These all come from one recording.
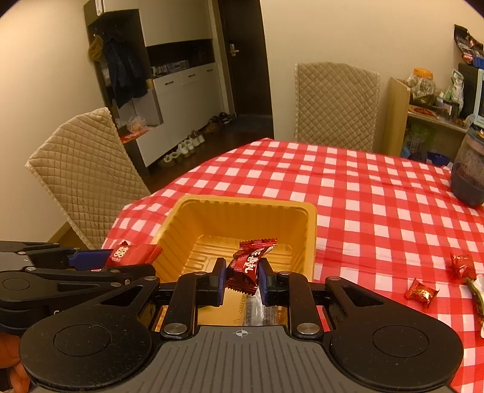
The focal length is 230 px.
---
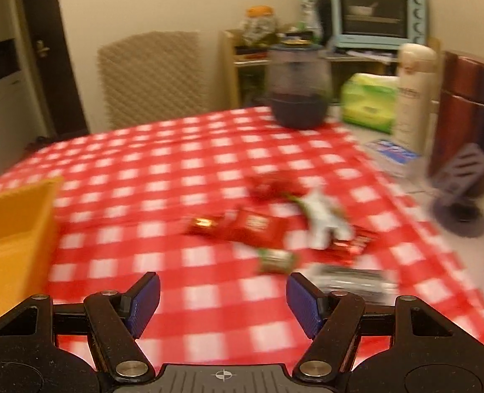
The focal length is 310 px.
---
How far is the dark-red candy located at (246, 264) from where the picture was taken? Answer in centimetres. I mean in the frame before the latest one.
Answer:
~13.5 cm
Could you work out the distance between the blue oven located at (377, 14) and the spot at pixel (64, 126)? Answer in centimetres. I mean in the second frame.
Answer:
~314.0 cm
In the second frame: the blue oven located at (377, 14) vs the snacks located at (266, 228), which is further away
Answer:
The blue oven
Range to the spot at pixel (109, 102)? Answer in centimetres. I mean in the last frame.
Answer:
~115.7 cm
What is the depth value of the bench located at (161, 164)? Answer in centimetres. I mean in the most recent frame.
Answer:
~51.3 cm
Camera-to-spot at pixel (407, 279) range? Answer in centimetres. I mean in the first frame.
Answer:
~25.4 cm
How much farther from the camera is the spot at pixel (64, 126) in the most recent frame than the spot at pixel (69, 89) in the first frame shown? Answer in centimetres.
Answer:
163.0 cm
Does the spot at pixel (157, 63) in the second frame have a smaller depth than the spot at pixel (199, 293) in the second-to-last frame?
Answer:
No
